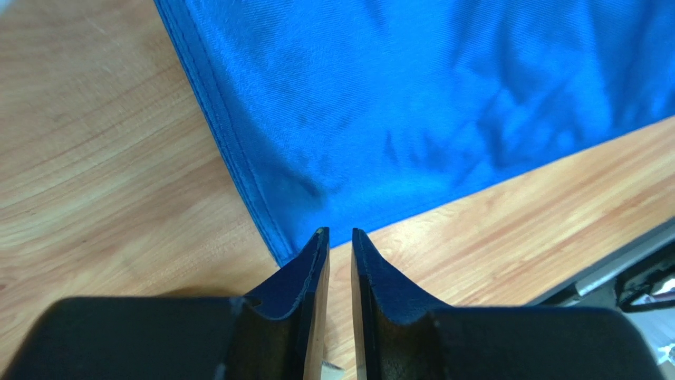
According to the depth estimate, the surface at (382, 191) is 17 cm from the camera.
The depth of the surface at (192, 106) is 12 cm.
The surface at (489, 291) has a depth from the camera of 27 cm.
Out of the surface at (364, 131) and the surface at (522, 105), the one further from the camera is the surface at (522, 105).
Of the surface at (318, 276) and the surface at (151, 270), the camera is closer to the surface at (318, 276).
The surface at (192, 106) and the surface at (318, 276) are 7 cm apart.
